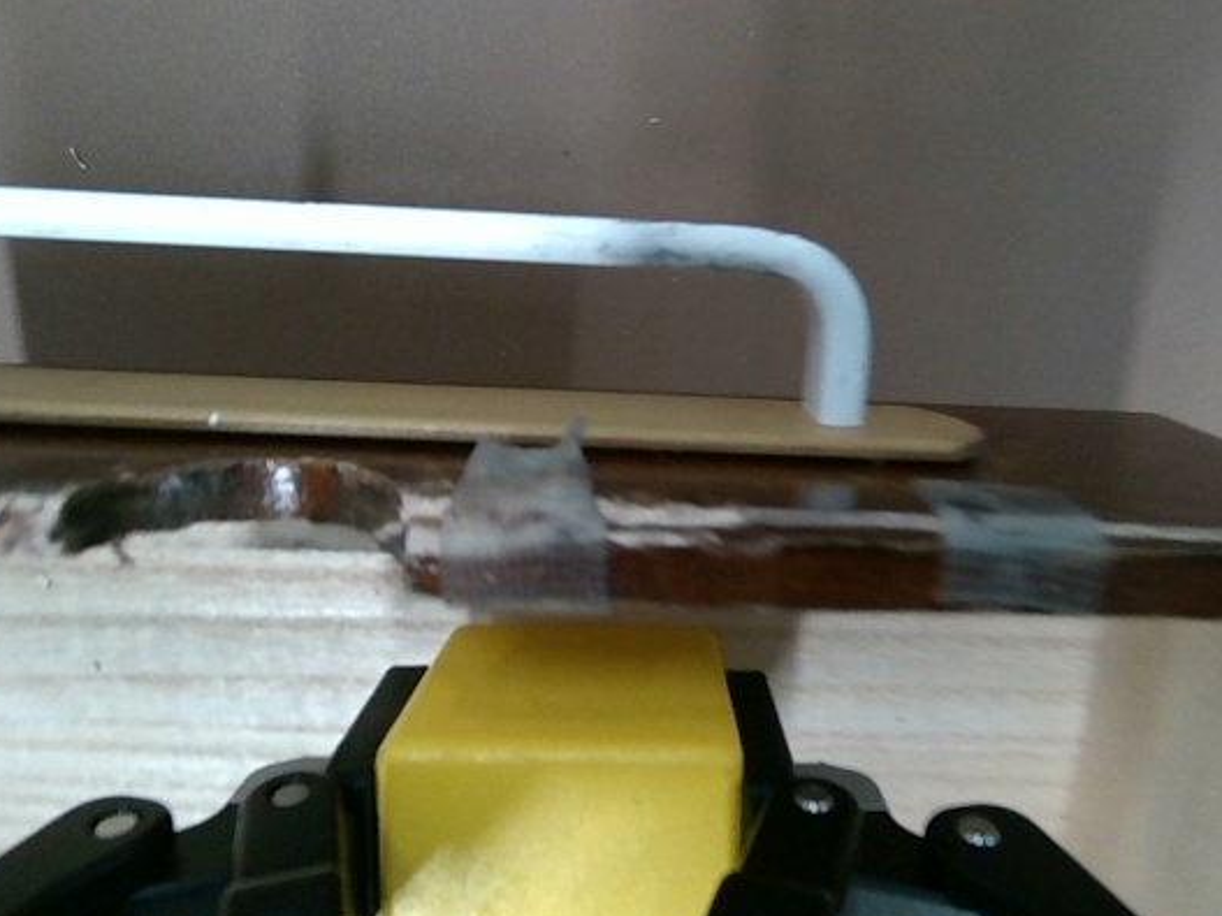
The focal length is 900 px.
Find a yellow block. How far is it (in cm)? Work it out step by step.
Position in the image: (559, 766)
Endpoints: (379, 783), (740, 783)
Span in pixels = 740 − 379 = 361 px
Actual span ≈ 4.6 cm
Distance = focal length × actual span / span in pixels = 900 × 4.6 / 361 = 11.5 cm
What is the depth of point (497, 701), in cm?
12.4
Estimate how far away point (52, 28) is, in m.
0.26
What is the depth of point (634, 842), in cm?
11.4
